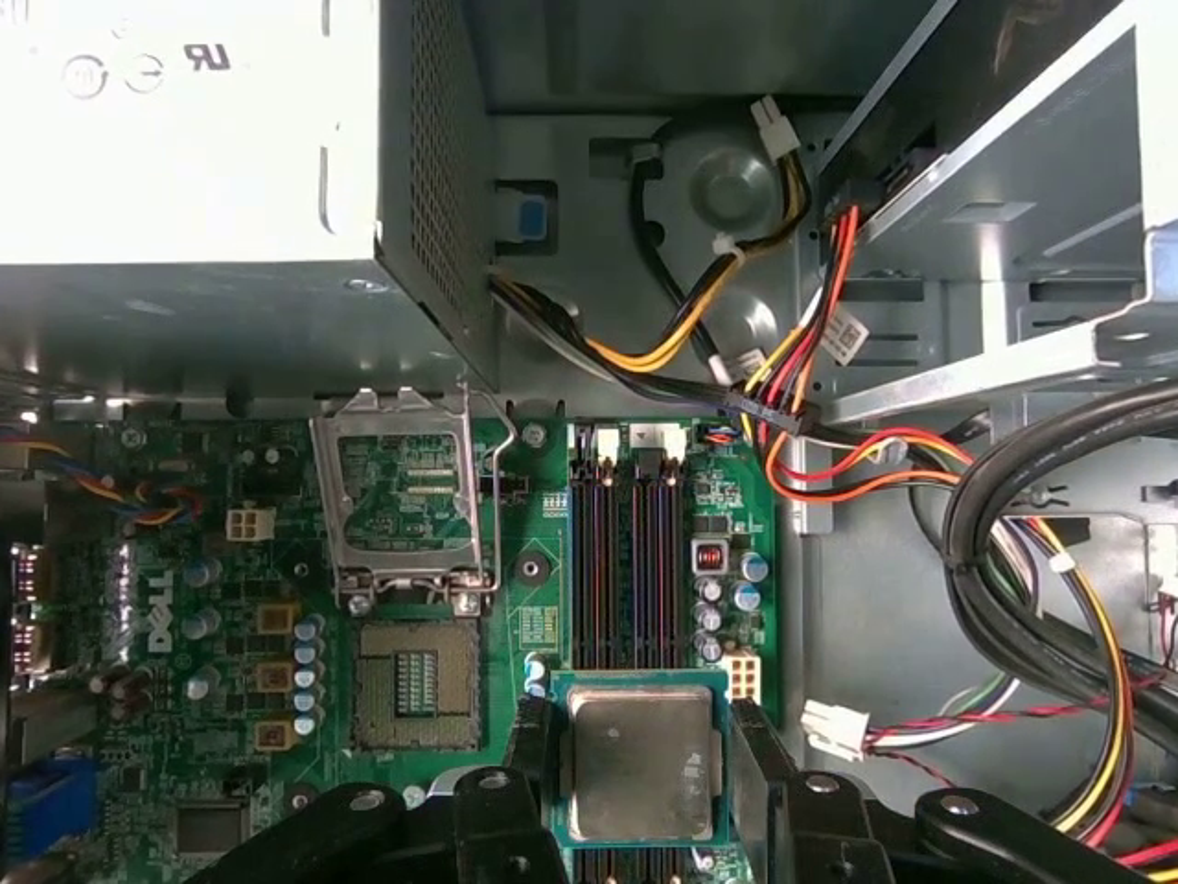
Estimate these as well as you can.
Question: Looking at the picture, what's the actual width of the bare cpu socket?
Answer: That'd be about 3.9cm.

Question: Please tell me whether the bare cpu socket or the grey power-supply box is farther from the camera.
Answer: It's the bare cpu socket.

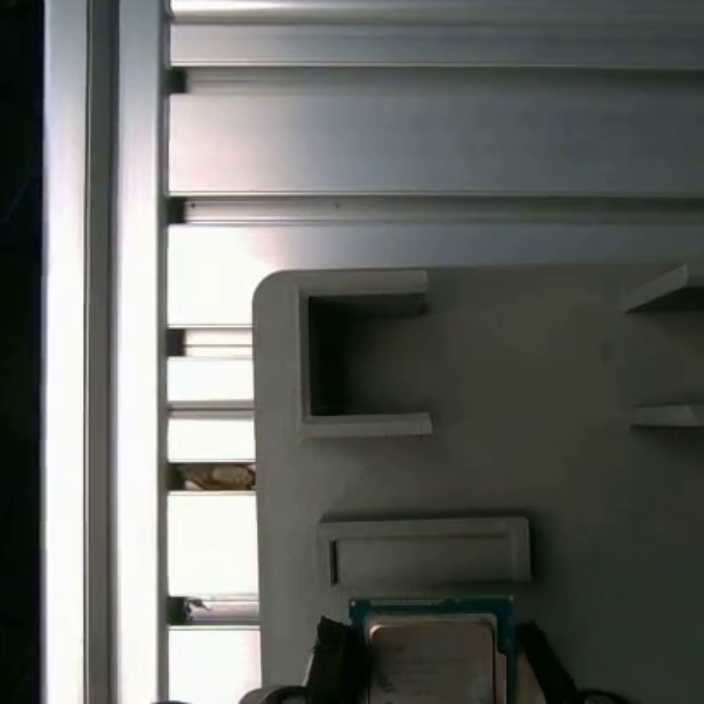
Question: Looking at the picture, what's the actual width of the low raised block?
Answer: That'd be about 1.9cm.

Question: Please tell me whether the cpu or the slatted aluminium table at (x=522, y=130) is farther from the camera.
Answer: It's the slatted aluminium table.

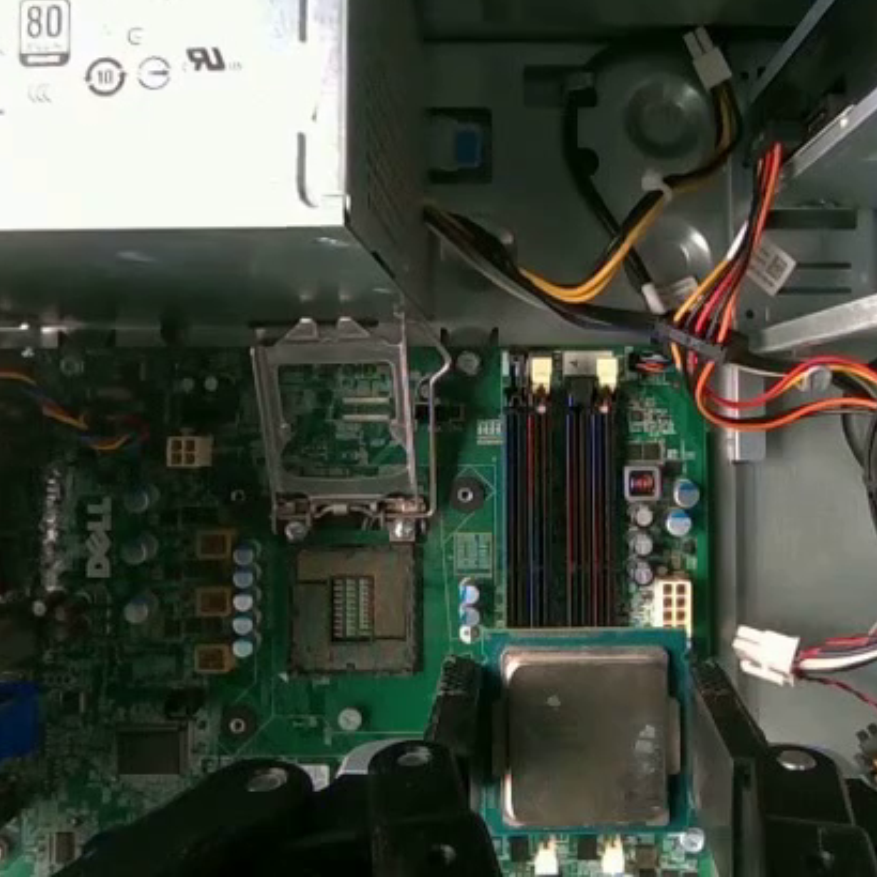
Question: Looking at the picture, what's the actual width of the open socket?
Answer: That'd be about 4.1cm.

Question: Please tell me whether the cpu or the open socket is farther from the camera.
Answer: It's the open socket.

